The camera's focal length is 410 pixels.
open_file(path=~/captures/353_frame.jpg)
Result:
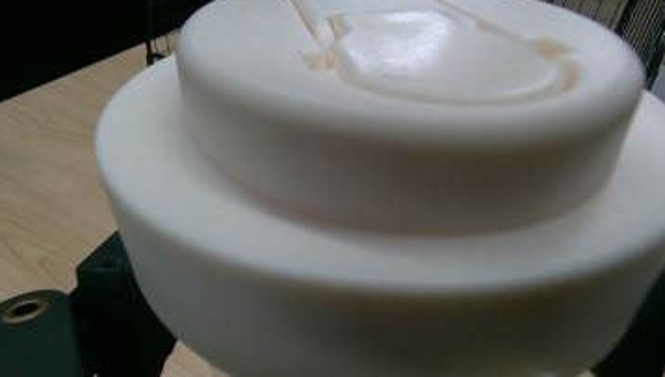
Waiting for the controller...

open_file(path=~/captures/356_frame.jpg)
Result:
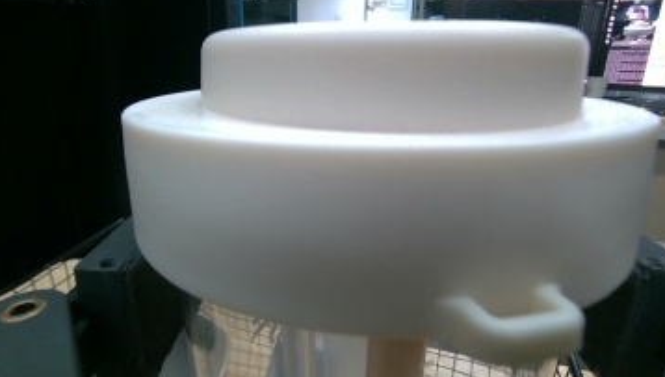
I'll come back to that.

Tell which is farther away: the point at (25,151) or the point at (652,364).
point at (25,151)
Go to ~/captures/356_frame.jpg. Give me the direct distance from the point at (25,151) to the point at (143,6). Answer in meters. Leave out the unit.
0.592
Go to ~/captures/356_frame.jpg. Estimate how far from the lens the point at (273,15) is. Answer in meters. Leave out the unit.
1.657
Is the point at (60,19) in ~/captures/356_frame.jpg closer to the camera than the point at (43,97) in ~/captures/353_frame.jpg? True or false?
false
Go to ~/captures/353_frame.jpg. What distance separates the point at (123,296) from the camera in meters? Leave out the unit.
0.074
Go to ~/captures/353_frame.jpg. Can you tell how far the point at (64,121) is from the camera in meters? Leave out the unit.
0.420
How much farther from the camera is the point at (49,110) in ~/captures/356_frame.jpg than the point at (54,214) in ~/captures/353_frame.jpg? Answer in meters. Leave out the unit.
0.931
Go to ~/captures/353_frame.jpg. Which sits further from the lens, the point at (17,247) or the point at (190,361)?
point at (17,247)
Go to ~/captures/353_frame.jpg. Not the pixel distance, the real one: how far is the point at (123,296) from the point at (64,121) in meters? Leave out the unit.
0.434
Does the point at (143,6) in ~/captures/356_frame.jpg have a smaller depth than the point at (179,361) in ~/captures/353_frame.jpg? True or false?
false
